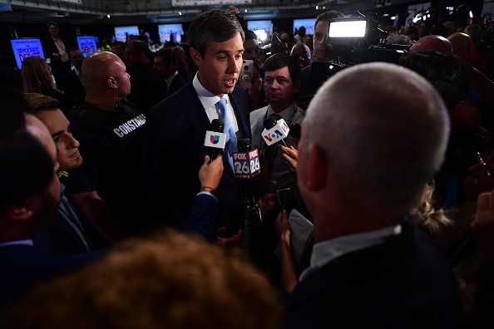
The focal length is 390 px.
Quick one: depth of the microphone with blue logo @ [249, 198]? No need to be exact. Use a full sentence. The depth at the microphone with blue logo @ [249, 198] is 102 cm.
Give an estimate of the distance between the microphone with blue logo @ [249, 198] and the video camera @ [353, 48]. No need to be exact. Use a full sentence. The estimated distance from the video camera @ [353, 48] to the microphone with blue logo @ [249, 198] is 74 cm.
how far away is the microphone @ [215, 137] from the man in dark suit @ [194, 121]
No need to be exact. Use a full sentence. Between the man in dark suit @ [194, 121] and the microphone @ [215, 137], the distance is 12 cm.
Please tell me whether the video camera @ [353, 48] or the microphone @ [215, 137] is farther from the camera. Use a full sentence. Comparing the video camera @ [353, 48] with the microphone @ [215, 137], the object at greater depth is the video camera.
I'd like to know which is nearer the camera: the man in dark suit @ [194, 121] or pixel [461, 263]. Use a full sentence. From the camera's viewpoint, the closer of the man in dark suit @ [194, 121] and pixel [461, 263] is pixel [461, 263].
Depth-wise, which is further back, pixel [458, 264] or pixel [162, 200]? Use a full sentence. In terms of distance to the camera, between pixel [458, 264] and pixel [162, 200] the larger belongs to pixel [162, 200].
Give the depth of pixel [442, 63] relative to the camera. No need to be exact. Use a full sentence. Pixel [442, 63] sits 107 cm from the camera.
